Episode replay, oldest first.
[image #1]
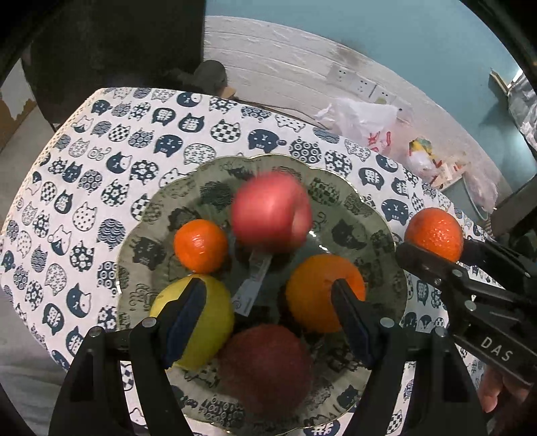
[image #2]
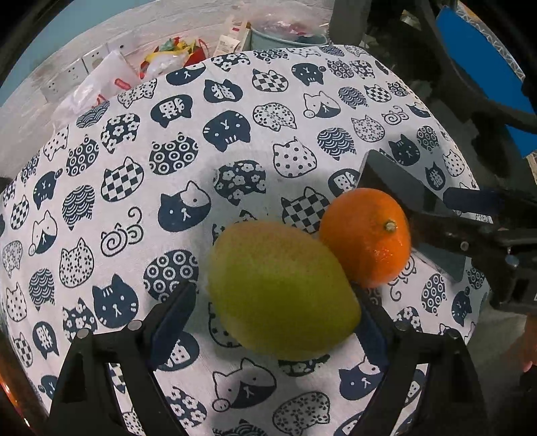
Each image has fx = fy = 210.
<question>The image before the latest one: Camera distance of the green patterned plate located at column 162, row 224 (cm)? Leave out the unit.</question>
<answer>19.6</answer>
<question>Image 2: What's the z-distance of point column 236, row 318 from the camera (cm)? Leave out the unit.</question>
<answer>7.8</answer>
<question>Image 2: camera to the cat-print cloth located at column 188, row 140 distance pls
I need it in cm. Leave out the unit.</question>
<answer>14.8</answer>
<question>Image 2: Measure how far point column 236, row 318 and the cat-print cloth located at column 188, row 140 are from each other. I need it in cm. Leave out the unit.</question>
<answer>13.8</answer>
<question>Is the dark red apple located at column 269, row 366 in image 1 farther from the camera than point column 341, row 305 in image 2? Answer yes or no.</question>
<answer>Yes.</answer>
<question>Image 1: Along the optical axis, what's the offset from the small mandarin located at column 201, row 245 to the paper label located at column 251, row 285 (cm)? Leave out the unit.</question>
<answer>3.5</answer>
